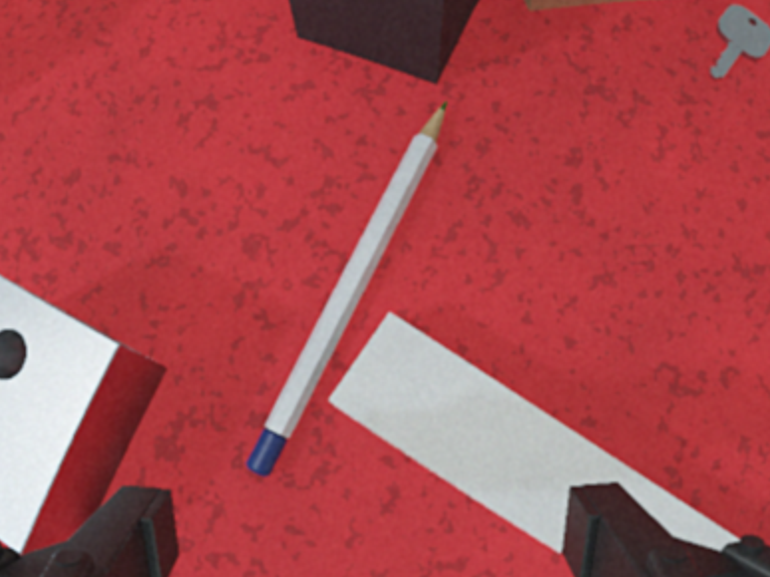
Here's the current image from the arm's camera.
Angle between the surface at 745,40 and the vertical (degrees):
89 degrees
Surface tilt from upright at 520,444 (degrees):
90 degrees
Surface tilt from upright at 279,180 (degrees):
90 degrees
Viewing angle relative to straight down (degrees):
16 degrees
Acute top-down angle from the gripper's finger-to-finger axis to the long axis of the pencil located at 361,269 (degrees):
63 degrees
